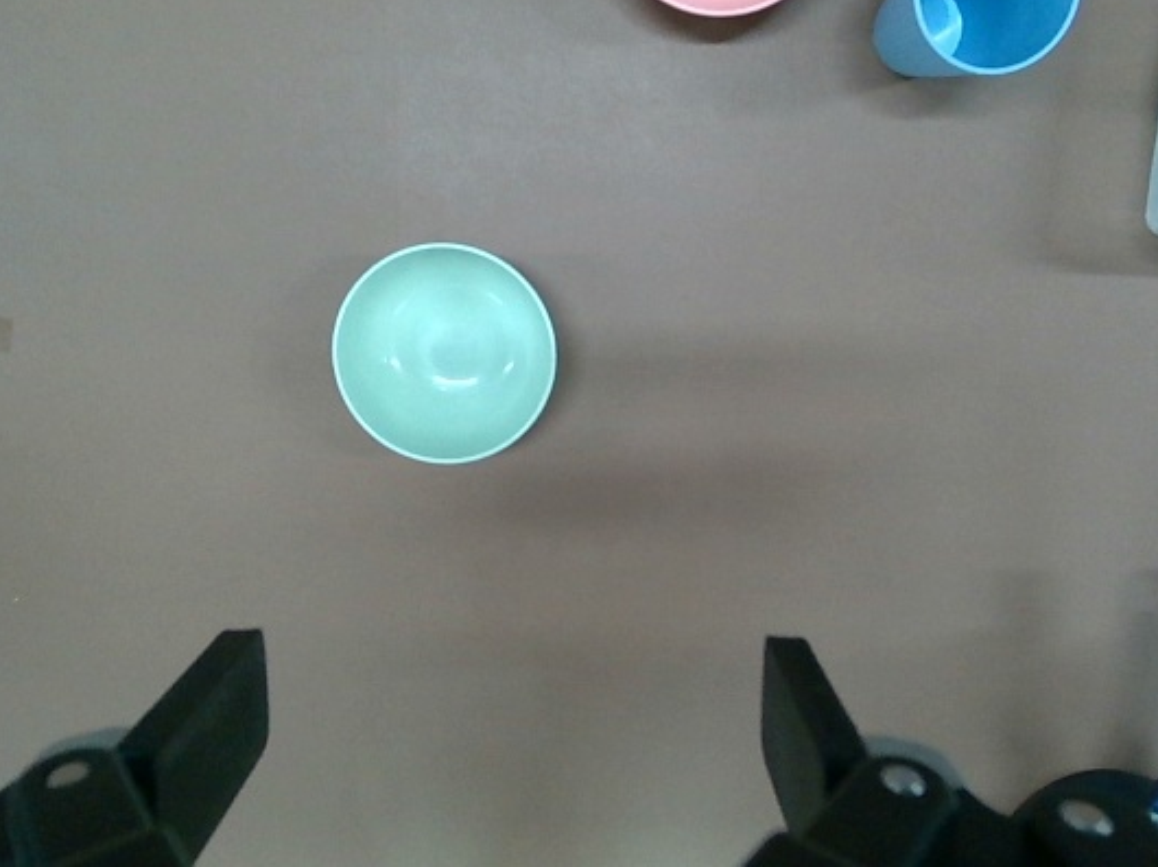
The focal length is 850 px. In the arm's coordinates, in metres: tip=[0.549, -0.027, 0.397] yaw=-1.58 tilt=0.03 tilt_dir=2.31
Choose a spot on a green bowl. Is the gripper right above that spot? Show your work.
Green bowl: pixel (444, 333)
Where the gripper would land: (571, 352)
Offset right in the image ≈ -0.082 m
Offset up in the image ≈ 0.014 m
Image right, in the arm's axes = (cos(yaw), sin(yaw)) = (cos(-1.58), sin(-1.58)) = (-0.009, -1.000)
Image up, in the arm's axes = (-sin(yaw), cos(yaw)) = (1.000, -0.009)
Move = offset right · image right + offset up · image up = -0.082 · (-0.009, -1.000) + 0.014 · (1.000, -0.009) = (0.015, 0.082) m
Goal = tip + move = (0.549, -0.027) + (0.015, 0.082) = (0.564, 0.055) m
Distance to move = √(0.015² + 0.082²) = 0.083 m
Lined up (within 0.02 m)? 0.083 ≥ 0.02, so no
